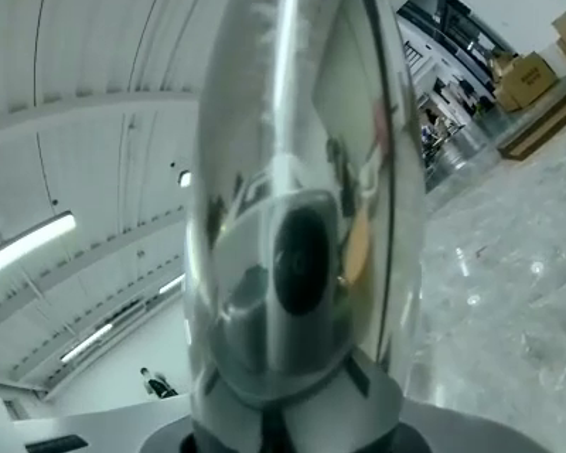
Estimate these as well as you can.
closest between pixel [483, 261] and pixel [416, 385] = pixel [416, 385]
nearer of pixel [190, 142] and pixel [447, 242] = pixel [447, 242]
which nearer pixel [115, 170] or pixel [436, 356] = pixel [436, 356]
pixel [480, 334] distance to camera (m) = 0.82
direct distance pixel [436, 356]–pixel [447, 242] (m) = 1.46
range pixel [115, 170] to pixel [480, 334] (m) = 3.24
